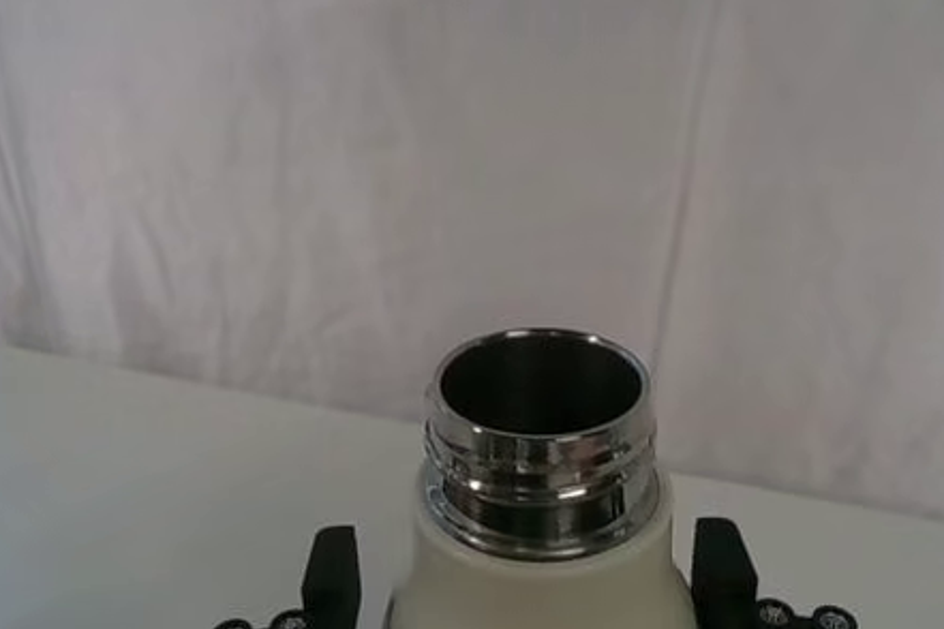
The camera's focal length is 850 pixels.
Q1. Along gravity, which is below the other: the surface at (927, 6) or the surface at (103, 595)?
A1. the surface at (103, 595)

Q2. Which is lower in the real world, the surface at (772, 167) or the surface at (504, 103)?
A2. the surface at (772, 167)

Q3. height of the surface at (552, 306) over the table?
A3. 63 mm

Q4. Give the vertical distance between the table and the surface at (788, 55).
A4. 224 mm

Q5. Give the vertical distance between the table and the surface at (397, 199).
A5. 125 mm

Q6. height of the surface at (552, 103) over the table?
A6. 193 mm

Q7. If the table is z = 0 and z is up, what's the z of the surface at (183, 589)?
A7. 0 mm

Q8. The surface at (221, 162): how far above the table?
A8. 141 mm

